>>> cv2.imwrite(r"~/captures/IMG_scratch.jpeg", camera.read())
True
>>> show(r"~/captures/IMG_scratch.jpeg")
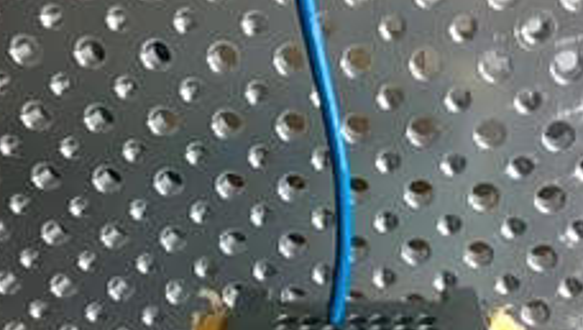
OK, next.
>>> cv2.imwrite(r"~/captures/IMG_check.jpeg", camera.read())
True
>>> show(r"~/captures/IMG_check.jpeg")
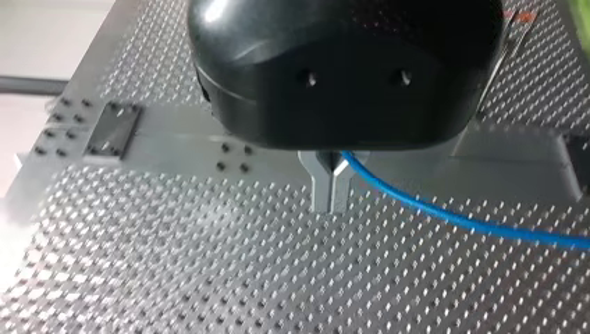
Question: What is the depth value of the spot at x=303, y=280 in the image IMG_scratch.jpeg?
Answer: 255mm

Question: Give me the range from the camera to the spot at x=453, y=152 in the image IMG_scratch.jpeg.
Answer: 233mm

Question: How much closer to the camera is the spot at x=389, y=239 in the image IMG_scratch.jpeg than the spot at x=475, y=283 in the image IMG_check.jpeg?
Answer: 212mm

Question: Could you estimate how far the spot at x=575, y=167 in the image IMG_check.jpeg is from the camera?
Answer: 537mm

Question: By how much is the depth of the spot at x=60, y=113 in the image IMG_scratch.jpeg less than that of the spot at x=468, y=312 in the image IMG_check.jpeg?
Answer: 192mm

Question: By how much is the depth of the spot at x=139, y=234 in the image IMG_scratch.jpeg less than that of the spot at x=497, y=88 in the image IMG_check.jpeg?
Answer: 364mm

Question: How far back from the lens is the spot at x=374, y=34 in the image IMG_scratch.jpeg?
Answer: 225mm

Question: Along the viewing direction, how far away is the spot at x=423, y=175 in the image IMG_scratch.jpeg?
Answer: 237mm

